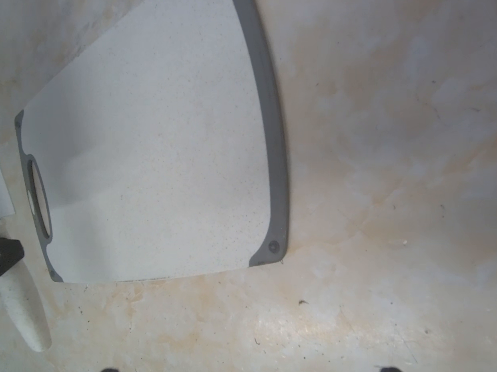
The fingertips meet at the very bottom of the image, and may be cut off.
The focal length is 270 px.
which direction should the robot hand go, and how much, to face the cutting board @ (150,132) straight on 0.085 metres to the left; 0.044 metres up
Question for the scene: gripper goes 0.4 metres ahead in its facing direction — is the cutting board still beyond it? Yes or no? no
